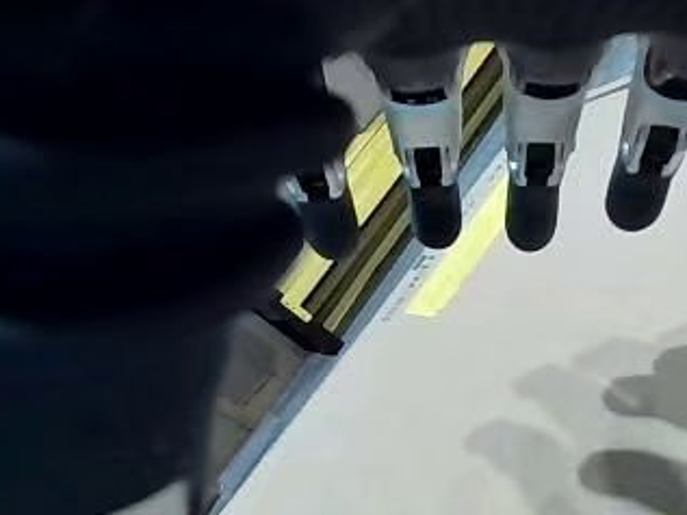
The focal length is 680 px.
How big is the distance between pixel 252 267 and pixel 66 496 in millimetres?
27

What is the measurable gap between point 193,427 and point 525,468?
154 mm

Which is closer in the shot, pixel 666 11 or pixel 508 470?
pixel 666 11

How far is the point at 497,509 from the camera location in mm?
195

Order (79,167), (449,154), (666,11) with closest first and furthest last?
1. (79,167)
2. (666,11)
3. (449,154)

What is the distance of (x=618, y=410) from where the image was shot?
0.182 meters

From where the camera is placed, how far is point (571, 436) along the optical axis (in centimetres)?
19.0

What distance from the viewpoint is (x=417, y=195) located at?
158mm

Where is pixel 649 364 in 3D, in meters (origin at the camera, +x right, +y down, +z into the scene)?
(0.087, 0.030, 0.185)

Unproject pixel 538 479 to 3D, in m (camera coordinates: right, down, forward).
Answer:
(0.057, 0.065, 0.190)

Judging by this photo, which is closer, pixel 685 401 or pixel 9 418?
pixel 9 418

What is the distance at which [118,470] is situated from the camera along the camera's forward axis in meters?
0.064

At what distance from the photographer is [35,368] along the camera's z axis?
57mm

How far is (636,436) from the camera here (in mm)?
171

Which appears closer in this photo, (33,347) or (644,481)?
(33,347)

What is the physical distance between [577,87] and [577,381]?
11.5 centimetres

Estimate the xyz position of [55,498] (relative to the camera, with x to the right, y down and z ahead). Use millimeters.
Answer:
(-26, 22, 63)

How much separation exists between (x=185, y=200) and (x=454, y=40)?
0.049 m

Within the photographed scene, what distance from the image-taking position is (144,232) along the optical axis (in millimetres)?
57

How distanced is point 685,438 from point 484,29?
0.122m

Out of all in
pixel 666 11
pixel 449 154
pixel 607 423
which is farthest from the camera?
pixel 607 423

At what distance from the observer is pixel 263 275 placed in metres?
0.067

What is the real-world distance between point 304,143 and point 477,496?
16.8cm
